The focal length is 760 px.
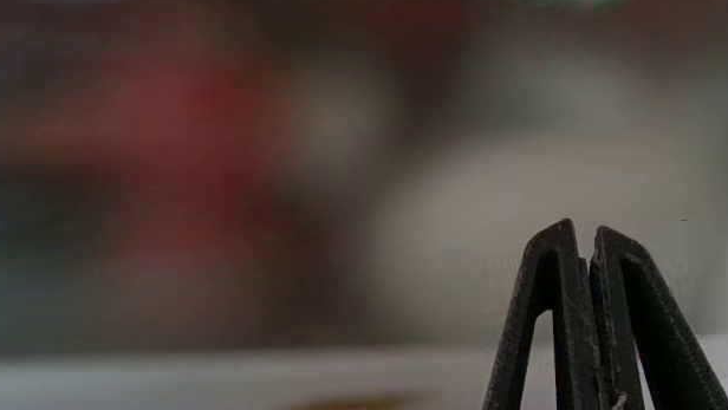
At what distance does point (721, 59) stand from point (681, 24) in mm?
38

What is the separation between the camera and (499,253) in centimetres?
50.3

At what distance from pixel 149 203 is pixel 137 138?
3.9cm

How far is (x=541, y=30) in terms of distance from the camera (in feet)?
1.458

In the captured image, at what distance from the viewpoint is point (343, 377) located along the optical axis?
1.719ft

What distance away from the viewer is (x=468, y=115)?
463mm

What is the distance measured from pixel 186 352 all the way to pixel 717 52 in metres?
0.390

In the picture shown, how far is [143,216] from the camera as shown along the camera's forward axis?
47.9cm

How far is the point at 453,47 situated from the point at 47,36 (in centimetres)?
20.9

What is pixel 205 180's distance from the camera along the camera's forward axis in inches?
18.63

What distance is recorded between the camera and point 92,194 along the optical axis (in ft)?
1.548

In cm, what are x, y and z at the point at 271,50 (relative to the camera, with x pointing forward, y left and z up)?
(44.4, 4.8, 8.4)

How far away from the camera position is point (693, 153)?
481 mm

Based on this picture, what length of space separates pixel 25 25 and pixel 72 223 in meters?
0.111

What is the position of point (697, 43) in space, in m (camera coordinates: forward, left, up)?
(0.451, -0.205, 0.102)

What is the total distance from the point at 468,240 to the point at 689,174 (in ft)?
0.511

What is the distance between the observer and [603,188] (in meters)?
0.488

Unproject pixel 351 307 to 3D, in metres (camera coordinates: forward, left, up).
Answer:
(0.512, 0.007, -0.068)
